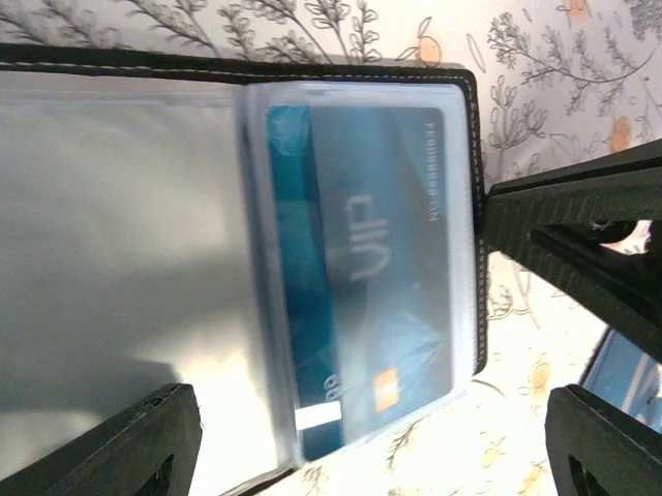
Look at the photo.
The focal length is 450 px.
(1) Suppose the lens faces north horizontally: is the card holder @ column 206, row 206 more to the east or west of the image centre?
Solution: west
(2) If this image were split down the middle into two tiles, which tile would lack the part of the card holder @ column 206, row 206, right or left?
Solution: right
